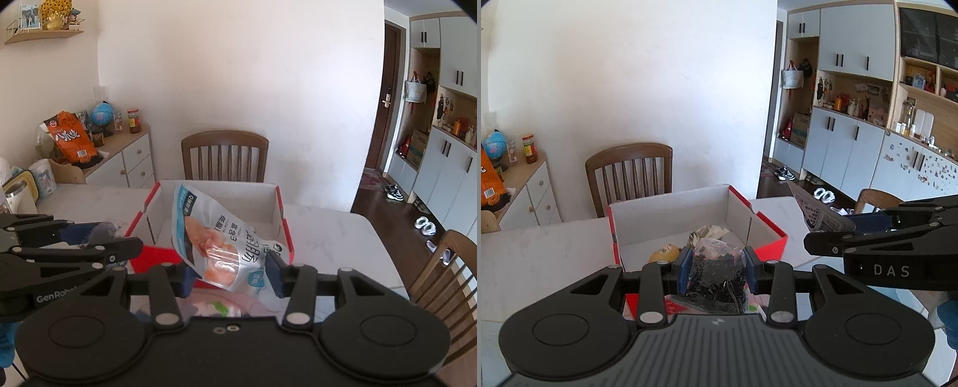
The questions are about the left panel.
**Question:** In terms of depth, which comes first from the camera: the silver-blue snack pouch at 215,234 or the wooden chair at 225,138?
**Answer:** silver-blue snack pouch

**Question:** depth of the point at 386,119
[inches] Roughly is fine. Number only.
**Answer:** 88

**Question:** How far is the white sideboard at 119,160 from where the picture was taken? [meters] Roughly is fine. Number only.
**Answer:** 0.92

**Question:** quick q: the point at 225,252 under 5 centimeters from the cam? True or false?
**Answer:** false

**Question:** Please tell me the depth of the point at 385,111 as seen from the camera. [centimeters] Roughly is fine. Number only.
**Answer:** 218

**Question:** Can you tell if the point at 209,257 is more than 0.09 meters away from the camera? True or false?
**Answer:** true

